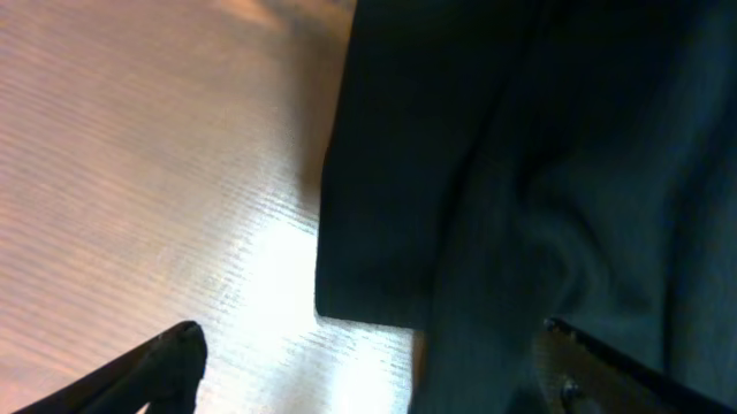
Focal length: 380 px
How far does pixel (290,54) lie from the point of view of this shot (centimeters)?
13.2 centimeters
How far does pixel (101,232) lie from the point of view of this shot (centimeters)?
15.3 centimeters
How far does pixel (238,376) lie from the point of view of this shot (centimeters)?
16.9 centimeters
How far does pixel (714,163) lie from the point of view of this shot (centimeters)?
13.2 centimeters
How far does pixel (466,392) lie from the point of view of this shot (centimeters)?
15.7 centimeters
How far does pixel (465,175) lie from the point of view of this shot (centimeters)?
14.0 centimeters
